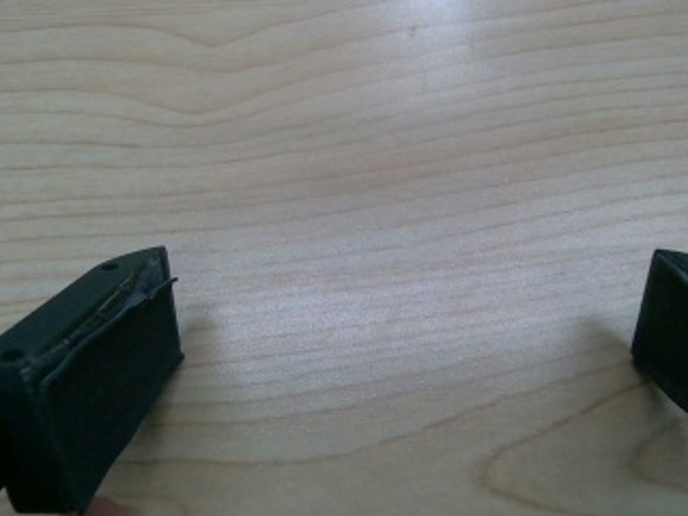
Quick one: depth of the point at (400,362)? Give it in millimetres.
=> That's 116 millimetres.
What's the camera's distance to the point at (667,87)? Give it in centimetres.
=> Depth: 14.5 centimetres.
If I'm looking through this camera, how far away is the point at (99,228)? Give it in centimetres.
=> 13.5 centimetres, roughly.
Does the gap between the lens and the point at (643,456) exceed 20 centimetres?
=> No.
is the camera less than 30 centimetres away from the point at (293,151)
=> Yes.
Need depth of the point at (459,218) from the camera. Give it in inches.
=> Approximately 5.2 inches.
